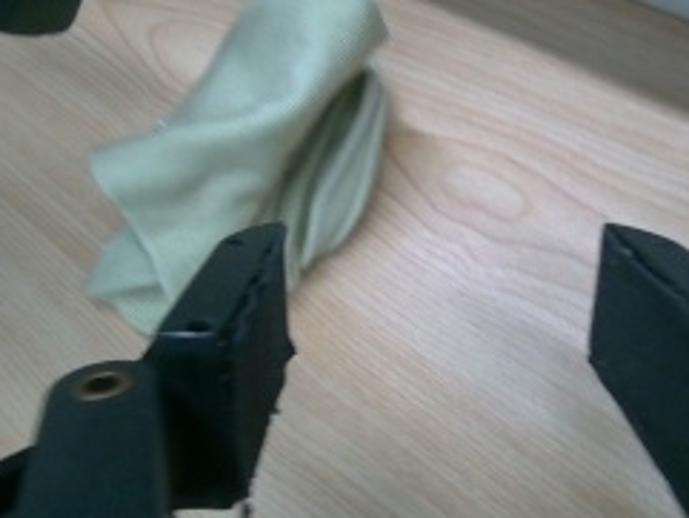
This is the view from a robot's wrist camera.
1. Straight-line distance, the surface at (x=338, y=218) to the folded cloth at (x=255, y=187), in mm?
25mm
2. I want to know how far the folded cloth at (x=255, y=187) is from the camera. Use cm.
14.6cm or so.
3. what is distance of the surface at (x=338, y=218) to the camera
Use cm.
That's 16.1cm.
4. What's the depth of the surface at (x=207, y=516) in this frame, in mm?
153mm or so.
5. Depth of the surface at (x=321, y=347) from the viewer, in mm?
The surface at (x=321, y=347) sits about 158mm away.
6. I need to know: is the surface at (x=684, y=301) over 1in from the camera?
yes
